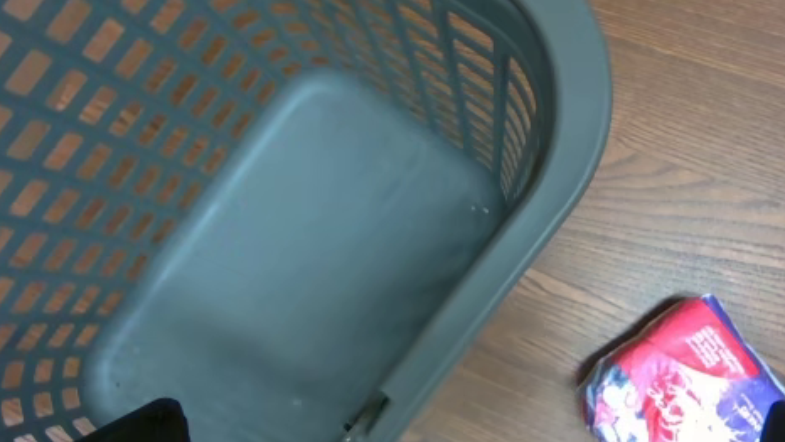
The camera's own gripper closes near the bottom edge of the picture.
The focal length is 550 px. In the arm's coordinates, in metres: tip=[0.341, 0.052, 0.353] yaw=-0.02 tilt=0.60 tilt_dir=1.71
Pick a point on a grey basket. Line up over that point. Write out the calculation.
Grey basket: at (154, 129)
Spot straight below the gripper: (509, 337)
Error right in the image ≈ -0.248 m
Error up in the image ≈ 0.147 m
Image right, in the arm's axes = (cos(yaw), sin(yaw)) = (cos(-0.02), sin(-0.02)) = (1.000, -0.020)
Image up, in the arm's axes = (-sin(yaw), cos(yaw)) = (0.020, 1.000)
Move = error right · image right + error up · image up = -0.248 · (1.000, -0.020) + 0.147 · (0.020, 1.000) = (-0.245, 0.152) m
Target = tip + move = (0.341, 0.052) + (-0.245, 0.152) = (0.096, 0.204) m
Distance to move = √((-0.245)² + 0.152²) = 0.288 m
Lined up before moving (within 0.02 m)? 0.288 ≥ 0.02, so no
